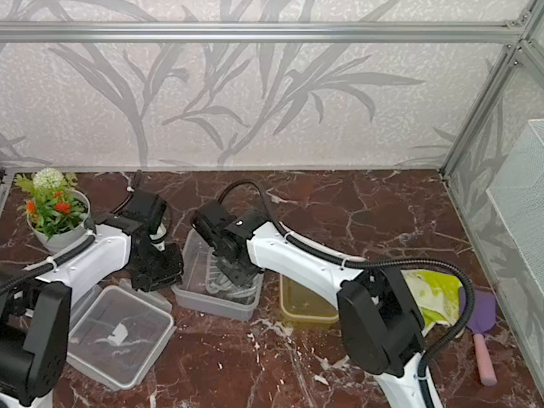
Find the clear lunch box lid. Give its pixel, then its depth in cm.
(121, 337), 94.4 cm
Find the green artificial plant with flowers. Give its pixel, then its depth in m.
(52, 206), 0.943 m
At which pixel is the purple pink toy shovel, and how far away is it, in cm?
(482, 319), 95.7 cm
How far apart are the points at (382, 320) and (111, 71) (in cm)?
77.3
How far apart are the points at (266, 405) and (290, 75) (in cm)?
69.4
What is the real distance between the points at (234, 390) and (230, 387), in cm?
1.0
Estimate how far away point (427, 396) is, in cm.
61.7
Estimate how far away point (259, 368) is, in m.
0.900
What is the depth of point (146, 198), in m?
0.799
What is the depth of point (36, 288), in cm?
54.0
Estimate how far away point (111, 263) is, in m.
0.666
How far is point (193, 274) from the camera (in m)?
1.036
